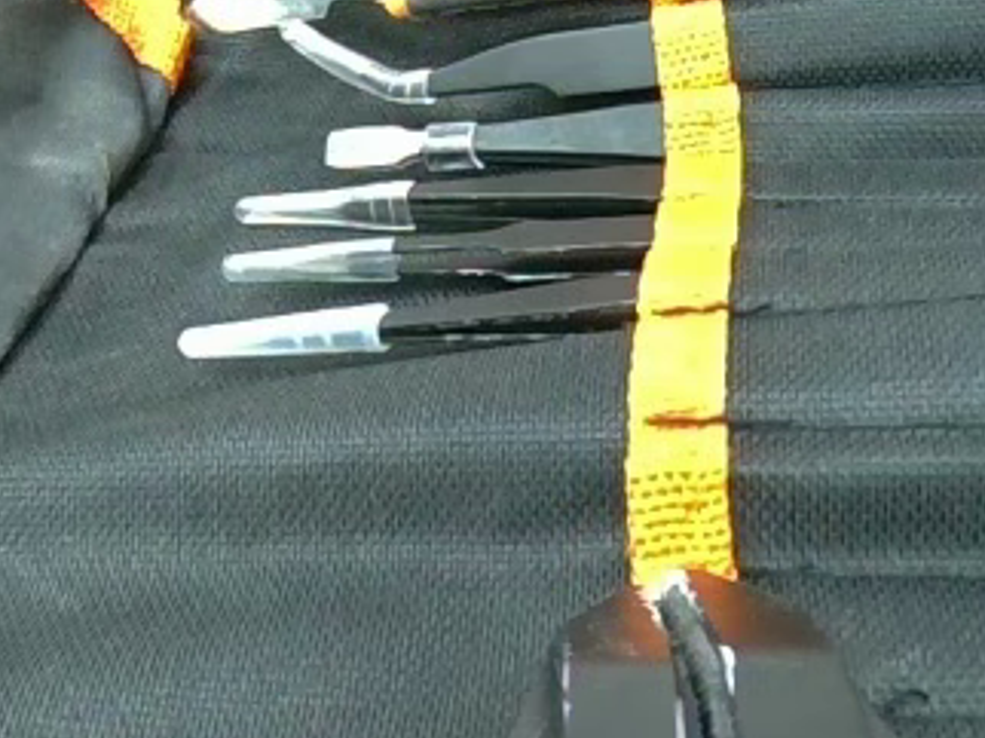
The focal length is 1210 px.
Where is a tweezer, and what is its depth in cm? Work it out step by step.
Location: (616, 133)
Edge pixels: (325, 149), (661, 131)
Size in the image = sqrt((661 - 325)**2 + (149 - 131)**2) = 336 px
Real size ~ 4.9 cm
Distance = focal length * real size / size in the image = 1210 * 4.9 / 336 = 17.6 cm
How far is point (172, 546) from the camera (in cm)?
12.8
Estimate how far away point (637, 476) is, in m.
0.119
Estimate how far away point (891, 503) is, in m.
0.115
